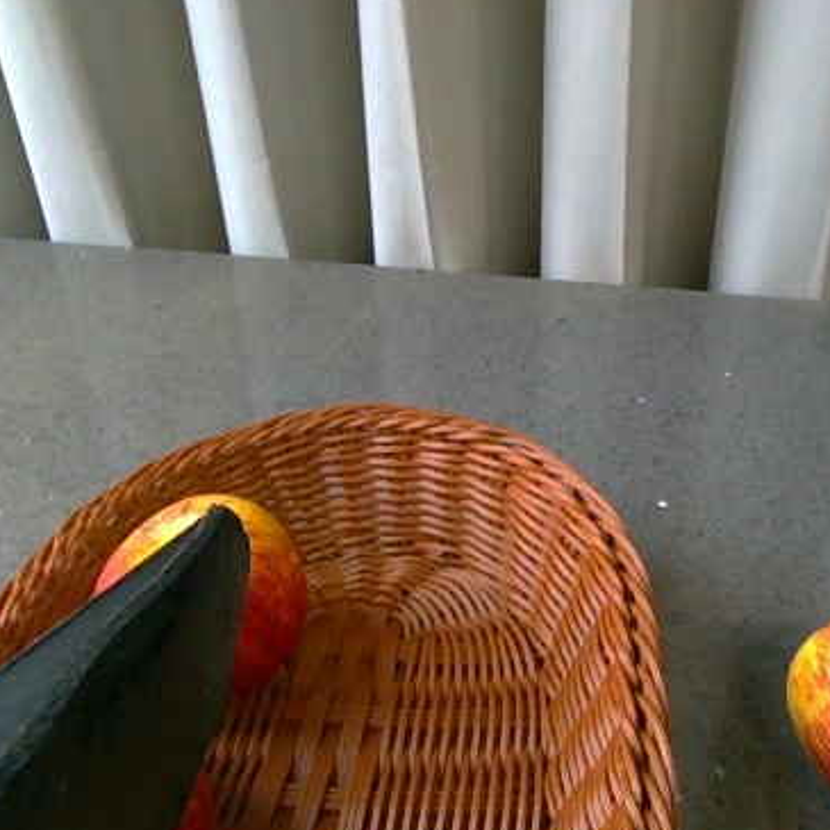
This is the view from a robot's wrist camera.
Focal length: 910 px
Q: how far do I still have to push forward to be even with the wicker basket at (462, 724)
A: I'd say 14.4 cm.
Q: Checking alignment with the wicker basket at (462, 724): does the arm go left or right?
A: Left, no doubt.
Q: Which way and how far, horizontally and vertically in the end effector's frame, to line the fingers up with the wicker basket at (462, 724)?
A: It's 3.1 cm to the left and 21.9 cm down.
